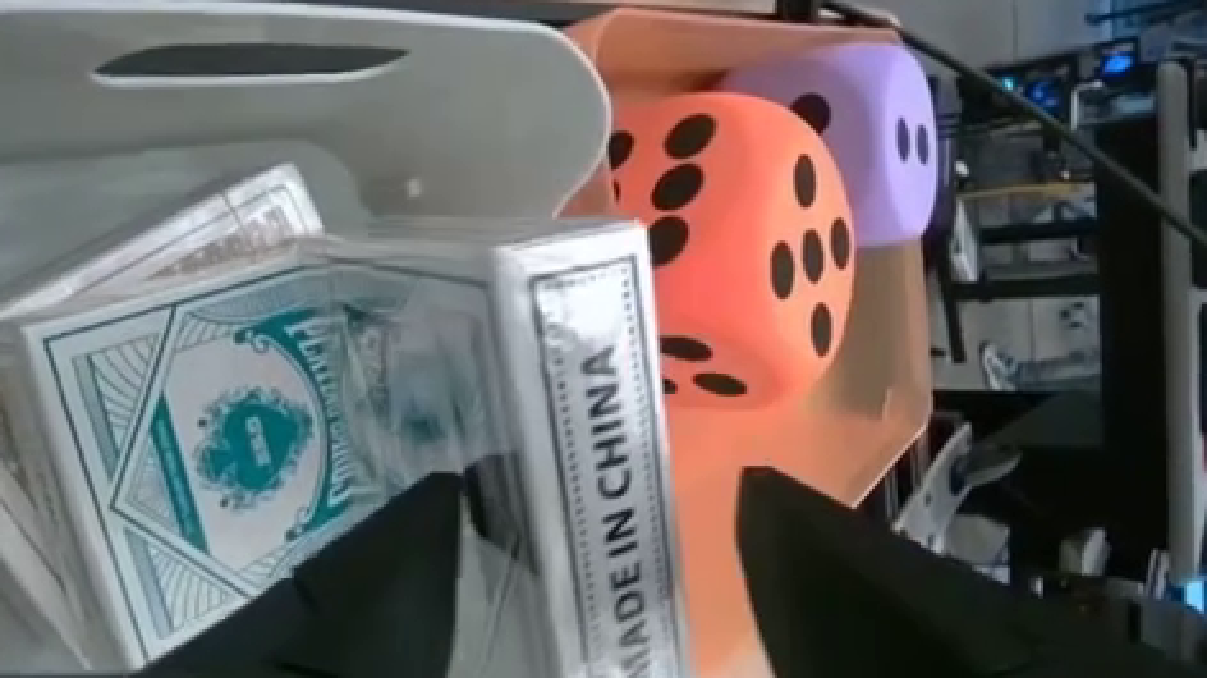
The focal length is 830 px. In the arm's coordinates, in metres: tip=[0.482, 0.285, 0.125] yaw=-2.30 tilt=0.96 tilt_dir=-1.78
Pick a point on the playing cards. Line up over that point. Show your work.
Playing cards: pixel (246, 459)
Going straight down, the gripper lands at: (594, 495)
Error right in the image ≈ -0.003 m
Error up in the image ≈ 0.002 m
Image right, in the arm's axes = (cos(yaw), sin(yaw)) = (cos(-2.30), sin(-2.30)) = (-0.666, -0.746)
Image up, in the arm's axes = (-sin(yaw), cos(yaw)) = (0.746, -0.666)
Move = error right × image right + error up × image up = -0.003 × (-0.666, -0.746) + 0.002 × (0.746, -0.666) = (0.003, 0.001) m
Target = tip + move = (0.482, 0.285) + (0.003, 0.001) = (0.485, 0.286) m
Distance to move = √(0.003² + 0.001²) = 0.003 m
Lined up to begin with (within 0.02 m)? 0.003 < 0.02, so yes
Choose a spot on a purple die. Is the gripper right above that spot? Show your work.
Purple die: pixel (870, 139)
Going straight down, the gripper lands at: (594, 495)
Error right in the image ≈ 0.227 m
Error up in the image ≈ 0.113 m
Image right, in the arm's axes = (cos(yaw), sin(yaw)) = (cos(-2.30), sin(-2.30)) = (-0.666, -0.746)
Image up, in the arm's axes = (-sin(yaw), cos(yaw)) = (0.746, -0.666)
Move = error right × image right + error up × image up = 0.227 × (-0.666, -0.746) + 0.113 × (0.746, -0.666) = (-0.067, -0.245) m
Target = tip + move = (0.482, 0.285) + (-0.067, -0.245) = (0.415, 0.040) m
Distance to move = √((-0.067)² + (-0.245)²) = 0.254 m
Lined up (within 0.02 m)? 0.254 ≥ 0.02, so no
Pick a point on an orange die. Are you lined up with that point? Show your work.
Orange die: pixel (732, 241)
Going straight down, the gripper lands at: (594, 495)
Error right in the image ≈ 0.120 m
Error up in the image ≈ 0.058 m
Image right, in the arm's axes = (cos(yaw), sin(yaw)) = (cos(-2.30), sin(-2.30)) = (-0.666, -0.746)
Image up, in the arm's axes = (-sin(yaw), cos(yaw)) = (0.746, -0.666)
Move = error right × image right + error up × image up = 0.120 × (-0.666, -0.746) + 0.058 × (0.746, -0.666) = (-0.037, -0.128) m
Target = tip + move = (0.482, 0.285) + (-0.037, -0.128) = (0.445, 0.157) m
Distance to move = √((-0.037)² + (-0.128)²) = 0.133 m
Lined up (within 0.02 m)? 0.133 ≥ 0.02, so no
